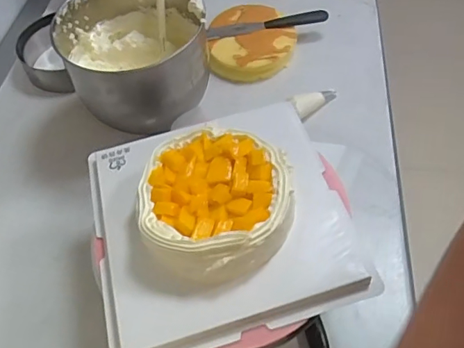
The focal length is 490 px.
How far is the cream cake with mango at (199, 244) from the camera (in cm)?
54.8
